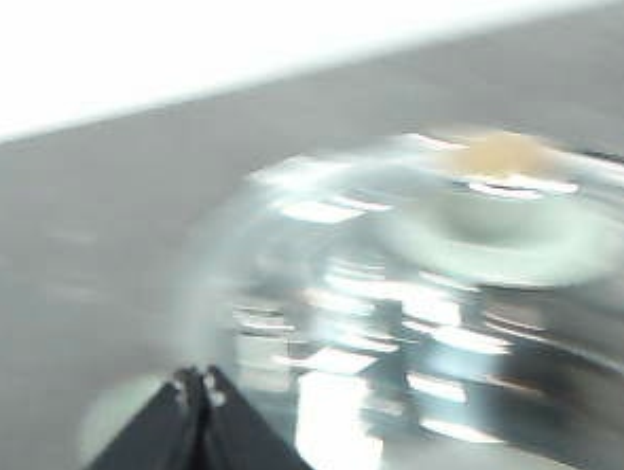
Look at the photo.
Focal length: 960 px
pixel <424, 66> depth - 837 millimetres
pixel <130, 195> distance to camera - 685 millimetres
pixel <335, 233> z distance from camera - 420 millimetres
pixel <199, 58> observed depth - 880 millimetres
